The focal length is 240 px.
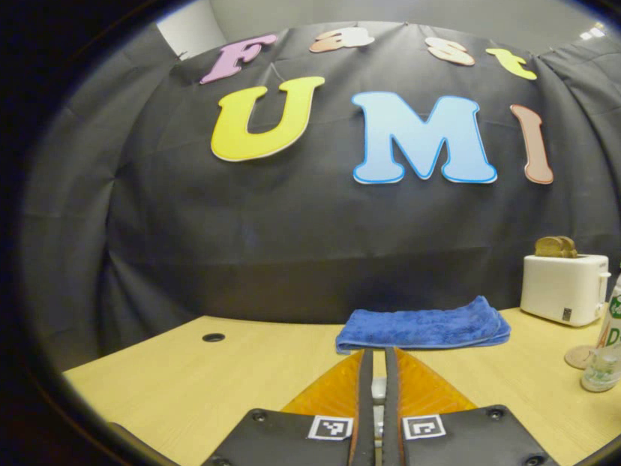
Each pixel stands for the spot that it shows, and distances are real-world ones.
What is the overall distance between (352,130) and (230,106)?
422mm

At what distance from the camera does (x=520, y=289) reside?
44.0 cm

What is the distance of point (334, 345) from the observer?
1.478 feet

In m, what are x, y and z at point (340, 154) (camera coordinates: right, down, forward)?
(0.067, -0.221, 0.566)

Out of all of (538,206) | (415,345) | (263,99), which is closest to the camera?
(415,345)

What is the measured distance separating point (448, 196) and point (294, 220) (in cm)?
37.9

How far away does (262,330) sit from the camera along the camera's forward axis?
1.862ft

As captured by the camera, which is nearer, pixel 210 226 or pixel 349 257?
pixel 349 257

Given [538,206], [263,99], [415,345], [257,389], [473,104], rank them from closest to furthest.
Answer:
[257,389] < [415,345] < [538,206] < [473,104] < [263,99]

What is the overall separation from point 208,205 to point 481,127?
80.4cm

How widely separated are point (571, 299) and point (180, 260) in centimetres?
99.4

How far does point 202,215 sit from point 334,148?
412 mm

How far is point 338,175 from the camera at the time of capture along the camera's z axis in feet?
1.85

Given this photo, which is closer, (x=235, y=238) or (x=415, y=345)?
(x=415, y=345)

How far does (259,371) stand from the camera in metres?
0.35

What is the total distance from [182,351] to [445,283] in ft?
2.13

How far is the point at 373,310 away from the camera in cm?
54.9

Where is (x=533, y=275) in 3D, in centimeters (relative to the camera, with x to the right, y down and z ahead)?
(51.6, 10.9, 37.3)

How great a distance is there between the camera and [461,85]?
50.7cm

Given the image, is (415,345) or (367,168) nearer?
(415,345)

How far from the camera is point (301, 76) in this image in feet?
2.06

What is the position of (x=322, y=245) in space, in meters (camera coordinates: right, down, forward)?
(0.027, 0.034, 0.563)

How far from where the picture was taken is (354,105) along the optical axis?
57.4 cm
